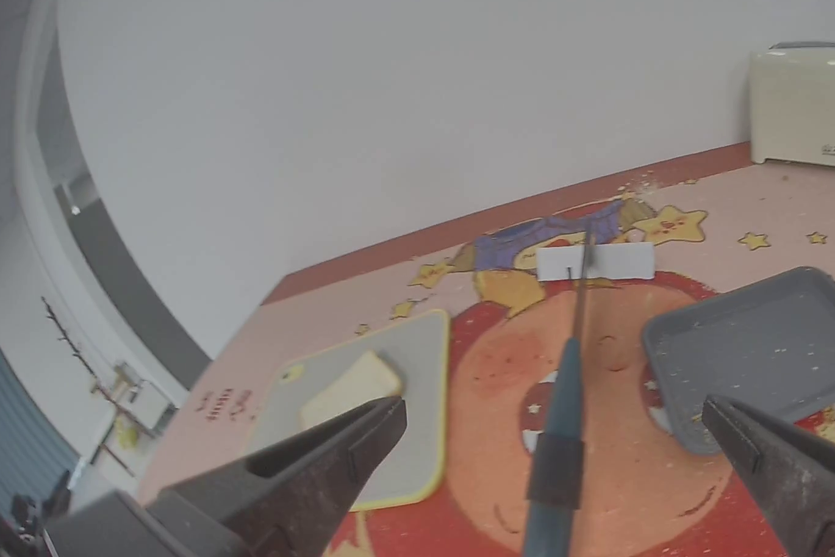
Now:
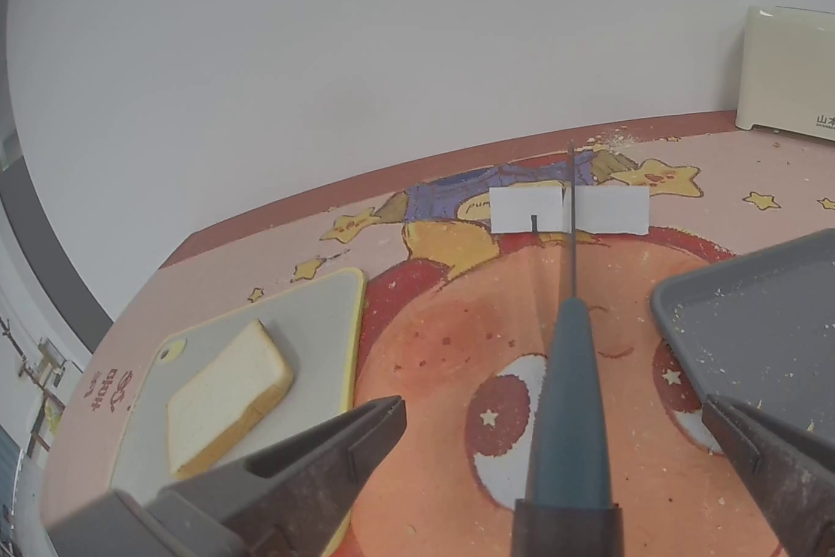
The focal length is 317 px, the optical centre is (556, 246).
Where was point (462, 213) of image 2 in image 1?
[518, 263]
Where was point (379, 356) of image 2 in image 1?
[463, 372]
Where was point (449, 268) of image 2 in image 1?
[510, 308]
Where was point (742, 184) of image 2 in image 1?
[741, 225]
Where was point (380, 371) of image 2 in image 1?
[465, 382]
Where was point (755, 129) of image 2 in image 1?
[767, 163]
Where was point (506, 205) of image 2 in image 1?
[548, 260]
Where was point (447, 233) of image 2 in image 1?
[507, 280]
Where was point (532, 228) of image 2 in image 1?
[568, 277]
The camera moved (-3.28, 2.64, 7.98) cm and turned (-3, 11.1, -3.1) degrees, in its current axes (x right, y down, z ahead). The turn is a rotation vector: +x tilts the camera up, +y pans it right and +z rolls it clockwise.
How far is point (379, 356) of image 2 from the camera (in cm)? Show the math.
Same point in image 1: (463, 372)
Lens distortion: too large to triangulate
Depth by eye ≈ 16.0 cm
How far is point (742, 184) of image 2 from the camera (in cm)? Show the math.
Same point in image 1: (741, 225)
Lens distortion: too large to triangulate
Depth by eye ≈ 25.8 cm
